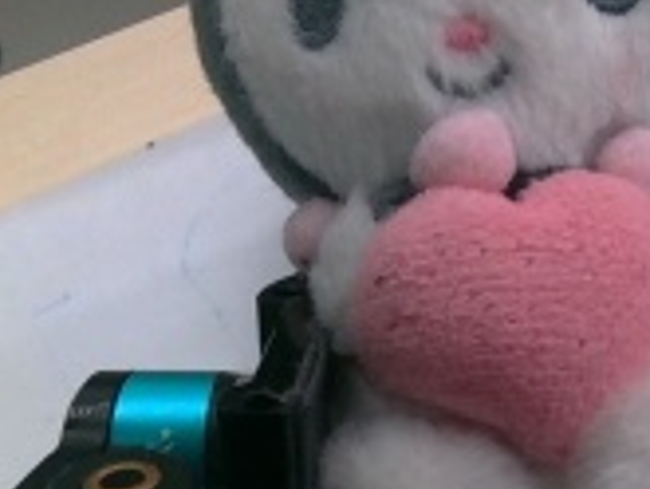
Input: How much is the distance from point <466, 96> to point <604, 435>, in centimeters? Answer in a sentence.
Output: The straight-line distance between point <466, 96> and point <604, 435> is 3.7 centimeters.
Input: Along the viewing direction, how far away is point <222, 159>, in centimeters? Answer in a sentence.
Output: From where the picture was taken, point <222, 159> is about 32.8 centimeters away.
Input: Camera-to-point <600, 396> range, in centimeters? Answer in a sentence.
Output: Along the camera's viewing axis, point <600, 396> is 8.0 centimeters out.
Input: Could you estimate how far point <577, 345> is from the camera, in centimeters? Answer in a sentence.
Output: The picture puts point <577, 345> at a depth of 7.9 centimeters.
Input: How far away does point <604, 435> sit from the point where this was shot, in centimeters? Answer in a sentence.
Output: The picture puts point <604, 435> at a depth of 7.9 centimeters.
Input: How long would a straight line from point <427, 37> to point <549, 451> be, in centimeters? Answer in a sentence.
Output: The actual distance between point <427, 37> and point <549, 451> is close to 4.4 centimeters.
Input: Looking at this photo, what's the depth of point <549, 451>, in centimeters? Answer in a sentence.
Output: In camera coordinates, point <549, 451> has a depth of 8.1 centimeters.
